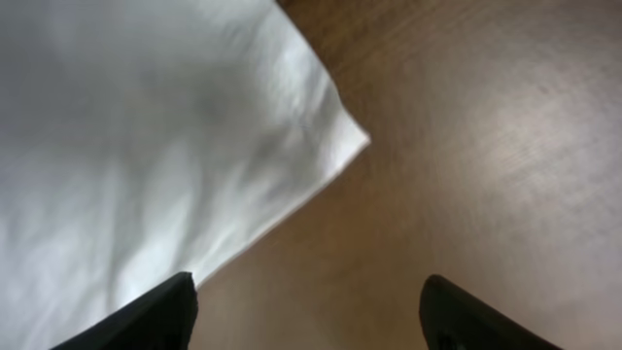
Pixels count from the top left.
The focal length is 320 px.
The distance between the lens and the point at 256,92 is 12.9 cm.
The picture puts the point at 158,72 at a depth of 12.6 cm.
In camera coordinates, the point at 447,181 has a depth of 14.3 cm.
